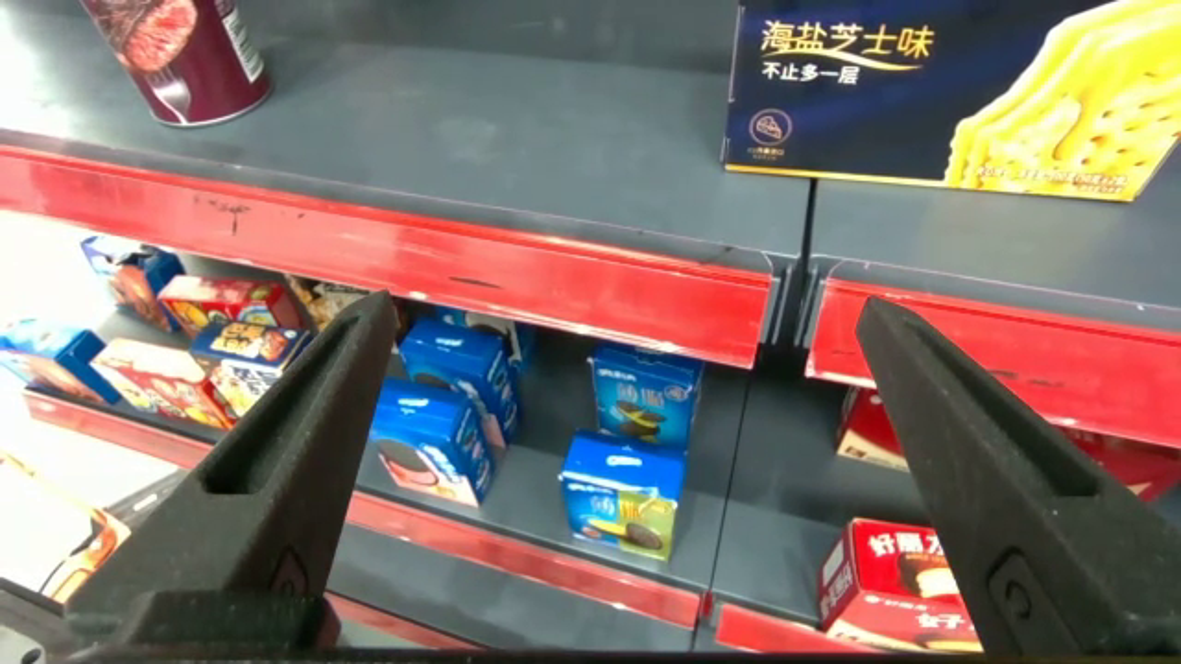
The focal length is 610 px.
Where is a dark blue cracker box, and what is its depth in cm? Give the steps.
Pixel: (620, 478)
Edge pixels: (560, 480), (675, 506)
Span in pixels = sqrt((675 - 560)^2 + (506 - 480)^2) = 118 px
Actual span ≈ 9.3 cm
Depth = focal length * actual span / span in pixels = 610 * 9.3 / 118 = 48.1 cm
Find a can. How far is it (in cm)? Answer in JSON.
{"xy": [178, 39], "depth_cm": 30.1}
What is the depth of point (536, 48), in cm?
36.1
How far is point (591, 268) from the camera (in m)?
0.247
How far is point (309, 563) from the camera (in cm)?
8.1
